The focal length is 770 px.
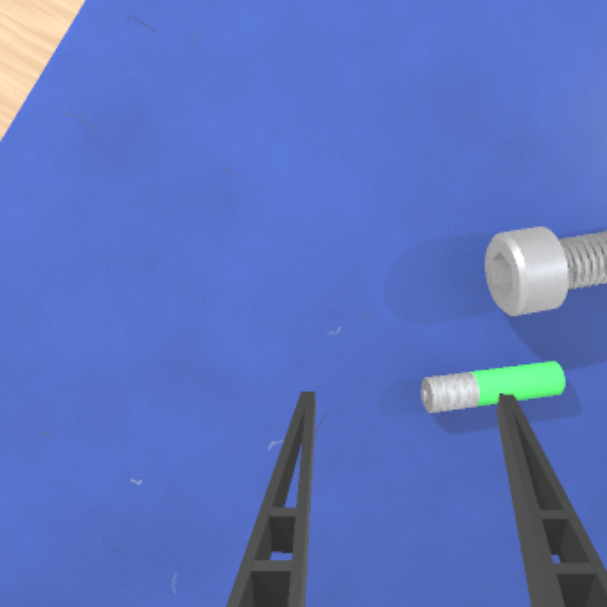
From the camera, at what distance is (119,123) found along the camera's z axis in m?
0.204

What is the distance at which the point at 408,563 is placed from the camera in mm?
243

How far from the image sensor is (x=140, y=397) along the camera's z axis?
0.710ft

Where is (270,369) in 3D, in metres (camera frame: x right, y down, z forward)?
(-0.009, 0.019, 0.223)

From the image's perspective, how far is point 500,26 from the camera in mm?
223

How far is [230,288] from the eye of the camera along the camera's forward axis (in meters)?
0.217

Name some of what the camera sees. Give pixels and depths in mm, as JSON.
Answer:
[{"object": "battery", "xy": [489, 387], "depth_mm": 229}, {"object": "bolt", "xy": [606, 257], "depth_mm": 222}]

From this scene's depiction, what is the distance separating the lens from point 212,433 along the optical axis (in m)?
0.223

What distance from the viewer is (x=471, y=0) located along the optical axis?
8.66 inches

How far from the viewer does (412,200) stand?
22.5 cm

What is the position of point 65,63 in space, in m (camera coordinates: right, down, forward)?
(-0.061, -0.062, 0.199)
